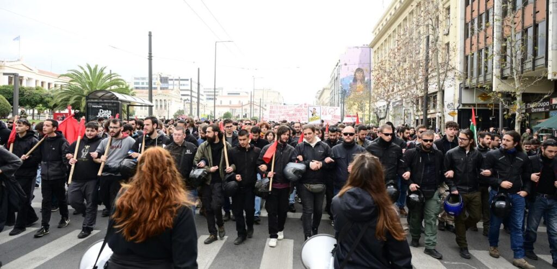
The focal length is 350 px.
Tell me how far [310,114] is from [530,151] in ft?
37.0

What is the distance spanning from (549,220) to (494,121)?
2651 cm

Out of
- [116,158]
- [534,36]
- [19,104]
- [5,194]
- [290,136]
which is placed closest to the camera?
[5,194]

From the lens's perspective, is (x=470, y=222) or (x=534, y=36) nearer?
(x=470, y=222)

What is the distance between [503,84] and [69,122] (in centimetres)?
2318

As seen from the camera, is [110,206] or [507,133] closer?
[507,133]

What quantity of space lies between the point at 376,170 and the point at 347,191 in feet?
0.82

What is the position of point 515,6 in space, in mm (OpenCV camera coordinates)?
(13126, -7097, 19531)

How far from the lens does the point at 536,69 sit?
1838 centimetres

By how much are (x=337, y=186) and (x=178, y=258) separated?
4.53 meters

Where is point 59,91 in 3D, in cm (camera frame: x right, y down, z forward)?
(-2244, -445, 3612)

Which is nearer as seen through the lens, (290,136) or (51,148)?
(51,148)

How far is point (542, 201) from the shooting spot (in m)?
5.48

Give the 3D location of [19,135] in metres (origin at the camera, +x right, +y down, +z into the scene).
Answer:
(-4.92, 0.02, 6.71)

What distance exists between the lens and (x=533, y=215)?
18.3ft

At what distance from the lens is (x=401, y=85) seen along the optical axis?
84.2 ft

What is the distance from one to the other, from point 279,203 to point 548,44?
716 inches

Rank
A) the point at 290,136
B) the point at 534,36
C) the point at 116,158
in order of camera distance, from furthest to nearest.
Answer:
the point at 534,36
the point at 290,136
the point at 116,158

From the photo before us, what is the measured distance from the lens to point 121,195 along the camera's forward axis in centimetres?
228

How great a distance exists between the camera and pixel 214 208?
19.4 feet

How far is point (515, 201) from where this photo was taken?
18.0 ft

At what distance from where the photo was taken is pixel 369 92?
41.1 metres

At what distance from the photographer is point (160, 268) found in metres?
2.16
